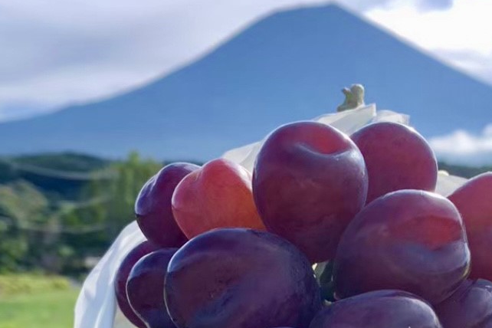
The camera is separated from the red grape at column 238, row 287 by 27 cm.
